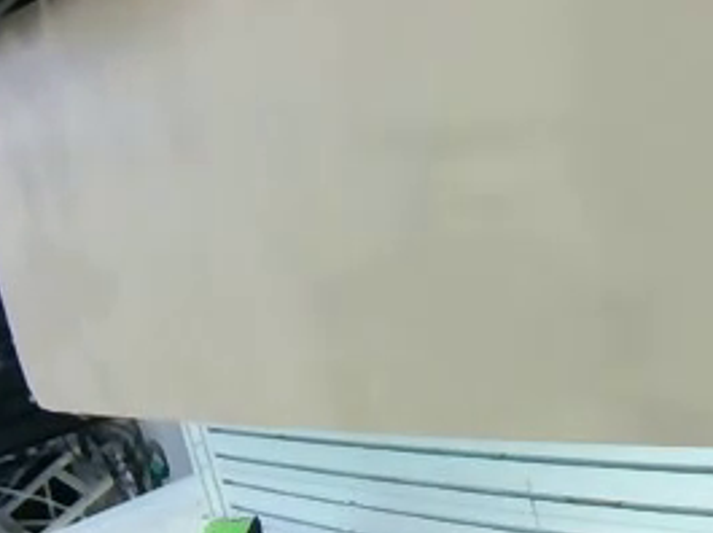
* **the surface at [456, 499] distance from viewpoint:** 0.772 metres
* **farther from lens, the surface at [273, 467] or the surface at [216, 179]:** the surface at [273, 467]
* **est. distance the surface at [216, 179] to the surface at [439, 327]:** 0.212 metres
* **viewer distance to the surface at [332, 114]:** 0.544 metres
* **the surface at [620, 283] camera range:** 0.423 metres
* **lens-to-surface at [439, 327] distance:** 0.521 metres
